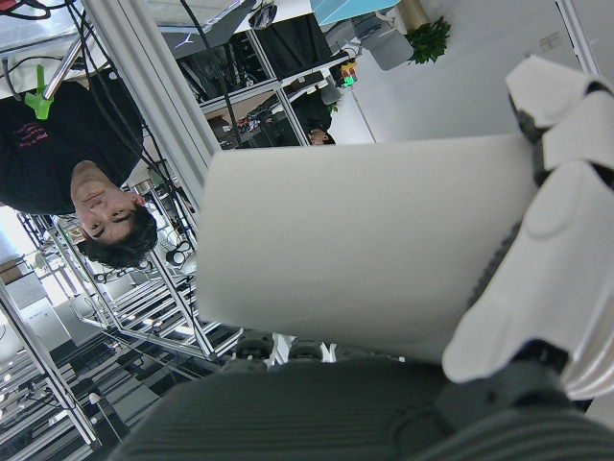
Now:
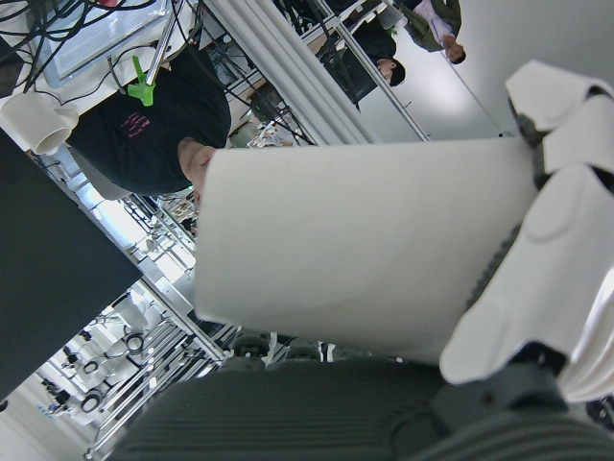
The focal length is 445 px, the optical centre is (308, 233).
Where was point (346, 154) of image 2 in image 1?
moved
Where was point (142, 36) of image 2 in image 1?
[49, 48]
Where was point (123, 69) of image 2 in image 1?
[23, 75]
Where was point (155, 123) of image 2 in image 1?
[54, 138]
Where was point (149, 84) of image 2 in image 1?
[46, 97]
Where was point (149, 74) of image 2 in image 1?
[48, 87]
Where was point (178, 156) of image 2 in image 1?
[72, 178]
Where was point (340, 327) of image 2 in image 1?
moved
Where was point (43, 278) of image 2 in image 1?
out of view
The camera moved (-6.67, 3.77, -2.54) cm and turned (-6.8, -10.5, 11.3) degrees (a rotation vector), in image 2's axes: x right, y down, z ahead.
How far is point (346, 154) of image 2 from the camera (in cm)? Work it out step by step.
Match in image 1: it moved, so can't triangulate
Estimated depth ≈ 12.3 cm
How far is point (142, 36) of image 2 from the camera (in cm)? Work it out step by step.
Match in image 1: (49, 48)
Lens distortion: small
Corrected for the turn = (49, 48) rotated by (6.8, 10.5, -11.3) degrees = (105, 49)
Parallax in x = 105 - 142 = -37 px
Pixels from centre = 105 - 308 = -203 px
Depth = (focal length × move right - pixels from centre × move ahead) / parallax = (445 × (-6.67) - (-203) × (-2.54)) / (-37) = (-2968.15 - 515.62) / (-37) = -3483.77 / (-37) = 94.2 cm
